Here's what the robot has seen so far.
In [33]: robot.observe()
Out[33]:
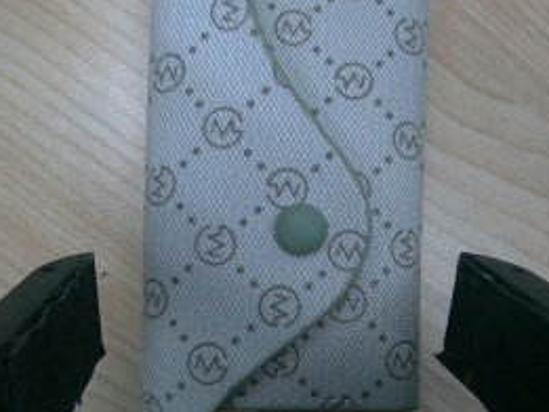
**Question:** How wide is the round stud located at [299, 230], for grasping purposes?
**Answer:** 11 millimetres

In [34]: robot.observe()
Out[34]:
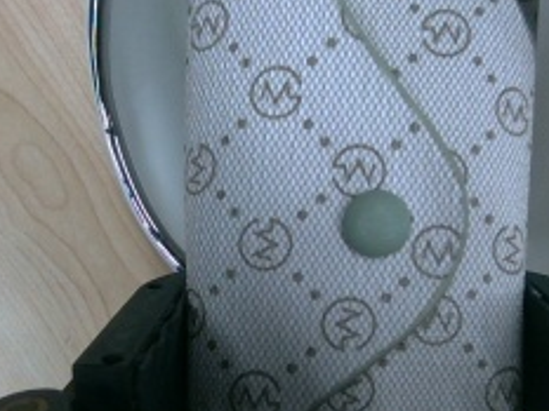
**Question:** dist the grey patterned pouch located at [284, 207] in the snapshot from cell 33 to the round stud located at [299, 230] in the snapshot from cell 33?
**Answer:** 6 millimetres

